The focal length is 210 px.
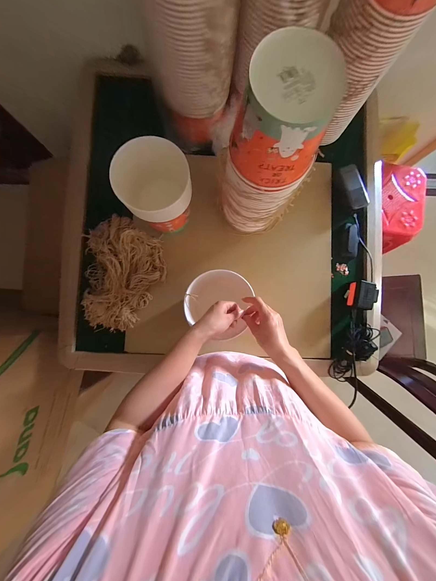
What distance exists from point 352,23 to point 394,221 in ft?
2.191

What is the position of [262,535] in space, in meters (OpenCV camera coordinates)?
(0.038, 0.210, 0.180)

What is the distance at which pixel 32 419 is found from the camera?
0.647m

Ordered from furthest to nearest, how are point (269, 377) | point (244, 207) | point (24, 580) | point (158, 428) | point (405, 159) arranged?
point (405, 159), point (244, 207), point (269, 377), point (158, 428), point (24, 580)

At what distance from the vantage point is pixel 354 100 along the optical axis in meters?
0.523

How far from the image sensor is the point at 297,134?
0.288m

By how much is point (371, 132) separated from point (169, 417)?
3.136 ft

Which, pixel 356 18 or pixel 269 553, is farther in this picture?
pixel 356 18

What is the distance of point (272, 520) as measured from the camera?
0.630 feet

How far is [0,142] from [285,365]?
7.260 feet

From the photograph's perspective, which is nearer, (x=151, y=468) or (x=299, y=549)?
(x=299, y=549)

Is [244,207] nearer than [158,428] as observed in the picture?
No

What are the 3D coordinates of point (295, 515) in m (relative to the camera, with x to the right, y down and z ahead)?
(0.072, 0.209, 0.195)

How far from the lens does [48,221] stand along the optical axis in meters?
0.901

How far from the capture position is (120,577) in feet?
0.521

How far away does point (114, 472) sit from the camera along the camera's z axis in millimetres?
249

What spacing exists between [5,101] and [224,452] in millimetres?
1387

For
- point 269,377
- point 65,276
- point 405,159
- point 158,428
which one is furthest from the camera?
point 405,159

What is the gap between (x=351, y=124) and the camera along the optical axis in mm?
647

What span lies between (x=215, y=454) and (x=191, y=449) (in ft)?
0.096

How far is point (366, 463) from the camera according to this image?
25.4 centimetres

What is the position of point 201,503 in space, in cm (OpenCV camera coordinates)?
(-1.5, 20.4, 20.2)

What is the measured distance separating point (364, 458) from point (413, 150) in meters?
1.546
